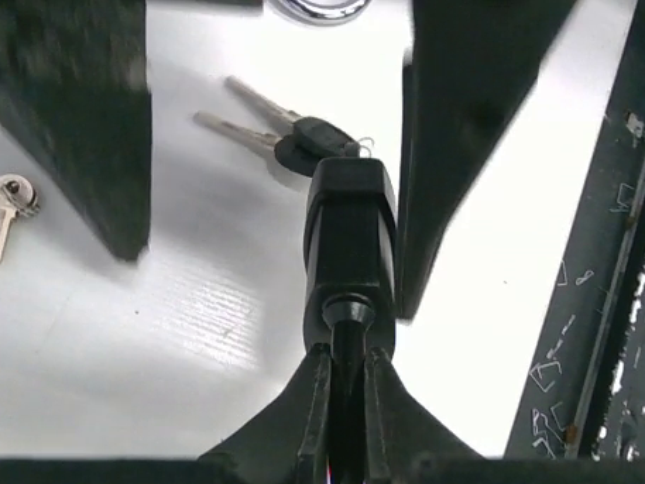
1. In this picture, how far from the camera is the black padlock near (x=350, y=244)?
0.143 m
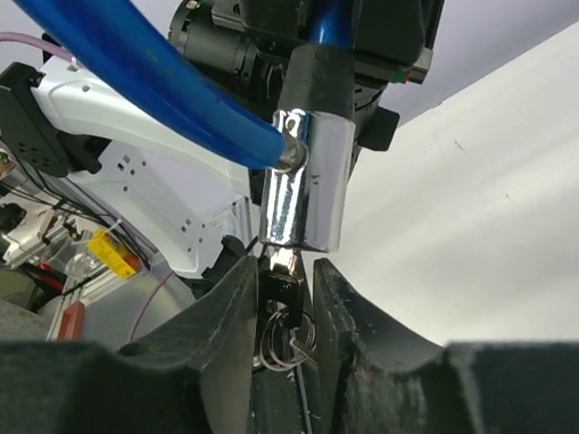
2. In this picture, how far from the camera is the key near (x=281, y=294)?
0.126 m
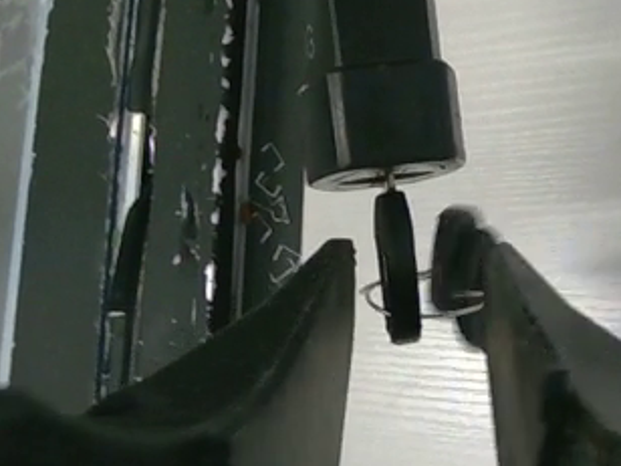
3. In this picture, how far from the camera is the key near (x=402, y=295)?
0.143 m
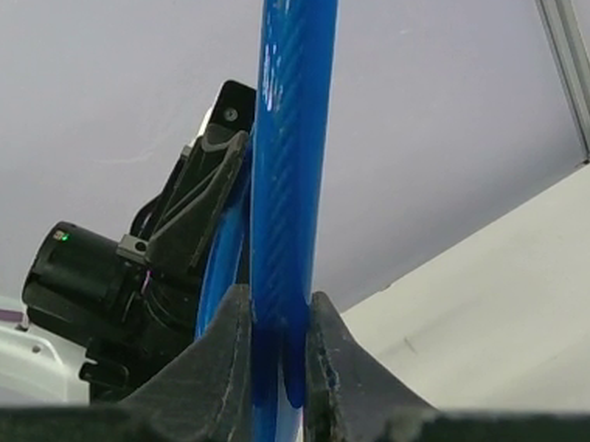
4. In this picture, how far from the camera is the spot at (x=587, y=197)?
0.779 m
